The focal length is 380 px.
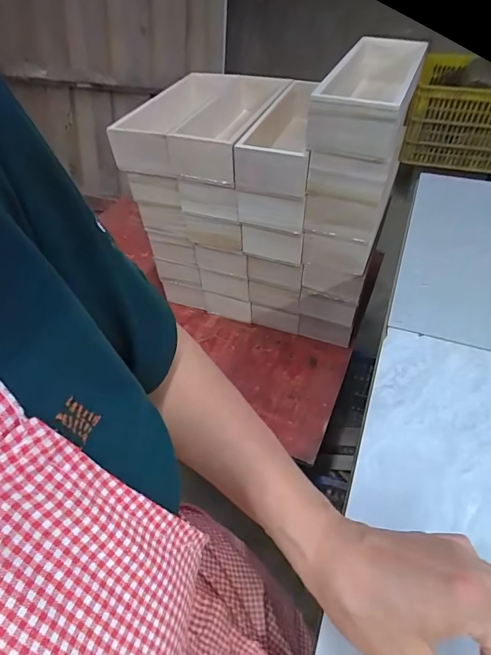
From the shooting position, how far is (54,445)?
0.13m

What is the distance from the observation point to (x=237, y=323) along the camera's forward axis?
802 mm

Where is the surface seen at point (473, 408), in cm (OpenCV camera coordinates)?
(22.9, 8.2, 38.1)

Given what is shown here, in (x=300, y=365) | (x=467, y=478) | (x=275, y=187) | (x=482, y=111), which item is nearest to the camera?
(x=467, y=478)

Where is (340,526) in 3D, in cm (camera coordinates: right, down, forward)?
(6.0, 12.5, 23.9)

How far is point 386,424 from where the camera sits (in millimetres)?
379

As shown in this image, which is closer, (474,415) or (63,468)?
(63,468)

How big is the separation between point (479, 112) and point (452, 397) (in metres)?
1.59

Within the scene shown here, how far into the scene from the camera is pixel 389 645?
199 millimetres

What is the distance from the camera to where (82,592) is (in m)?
0.12

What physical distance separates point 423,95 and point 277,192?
4.525ft

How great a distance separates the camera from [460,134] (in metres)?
1.54

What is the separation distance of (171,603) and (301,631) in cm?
26.5

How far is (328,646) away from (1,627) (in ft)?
0.80

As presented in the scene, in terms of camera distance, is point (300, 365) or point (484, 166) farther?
point (484, 166)

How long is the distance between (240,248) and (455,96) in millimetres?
1381

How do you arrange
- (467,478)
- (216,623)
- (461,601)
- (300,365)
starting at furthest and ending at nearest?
(300,365) → (467,478) → (216,623) → (461,601)

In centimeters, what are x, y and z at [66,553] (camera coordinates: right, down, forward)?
(-5.9, 7.5, 12.5)

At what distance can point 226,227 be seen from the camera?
61.9 centimetres

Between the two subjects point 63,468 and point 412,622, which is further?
point 412,622

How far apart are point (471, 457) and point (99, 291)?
1.165 ft

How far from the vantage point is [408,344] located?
447 millimetres

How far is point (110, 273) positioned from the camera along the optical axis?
20.6cm
